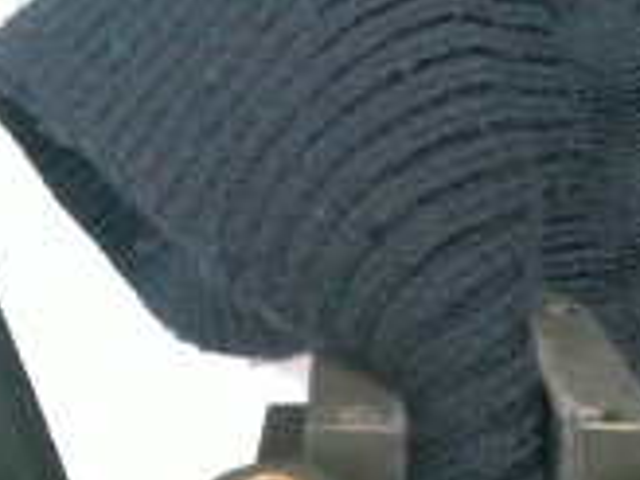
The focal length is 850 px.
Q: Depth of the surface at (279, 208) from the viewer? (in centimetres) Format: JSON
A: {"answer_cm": 8.7}
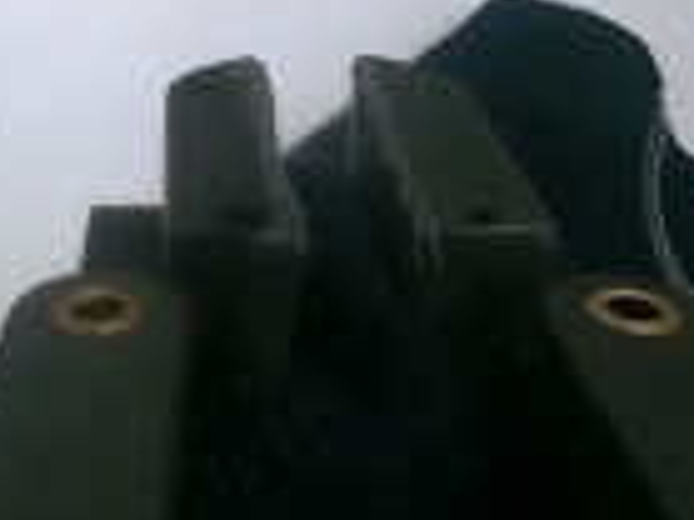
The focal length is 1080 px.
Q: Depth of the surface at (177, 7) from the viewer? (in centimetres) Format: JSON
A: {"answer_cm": 37.2}
